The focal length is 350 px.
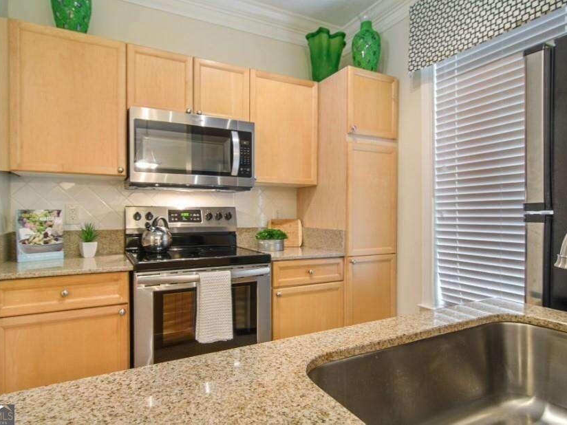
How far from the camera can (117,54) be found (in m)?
2.09

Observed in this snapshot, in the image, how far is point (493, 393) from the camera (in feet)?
2.97

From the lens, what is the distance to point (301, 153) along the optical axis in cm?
271

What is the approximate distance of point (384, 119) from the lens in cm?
261

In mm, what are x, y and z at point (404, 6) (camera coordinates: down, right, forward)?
(-1498, 876, 2555)

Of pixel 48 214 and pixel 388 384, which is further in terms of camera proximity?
pixel 48 214

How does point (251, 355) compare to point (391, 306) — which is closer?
point (251, 355)

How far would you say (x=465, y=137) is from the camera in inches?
86.5

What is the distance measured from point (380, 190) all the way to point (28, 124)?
2262 millimetres

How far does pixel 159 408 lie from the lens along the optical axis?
51cm

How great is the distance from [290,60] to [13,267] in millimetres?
2505

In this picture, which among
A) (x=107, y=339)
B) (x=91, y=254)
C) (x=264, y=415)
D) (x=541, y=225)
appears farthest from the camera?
(x=91, y=254)

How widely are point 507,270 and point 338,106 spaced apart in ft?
4.94

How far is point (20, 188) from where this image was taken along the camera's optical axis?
2.11 m

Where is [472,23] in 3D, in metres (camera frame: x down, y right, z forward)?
(-1.10, 1.10, 2.06)

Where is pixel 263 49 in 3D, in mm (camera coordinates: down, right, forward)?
(-1364, -172, 2901)

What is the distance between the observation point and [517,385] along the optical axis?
91 cm

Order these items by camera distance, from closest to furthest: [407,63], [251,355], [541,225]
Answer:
[251,355]
[541,225]
[407,63]

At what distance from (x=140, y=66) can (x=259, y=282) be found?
1544mm

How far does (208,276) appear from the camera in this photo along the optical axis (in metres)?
1.97

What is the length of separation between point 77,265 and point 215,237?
100 centimetres

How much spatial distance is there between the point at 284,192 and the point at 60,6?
1949mm

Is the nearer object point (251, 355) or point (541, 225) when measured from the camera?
point (251, 355)
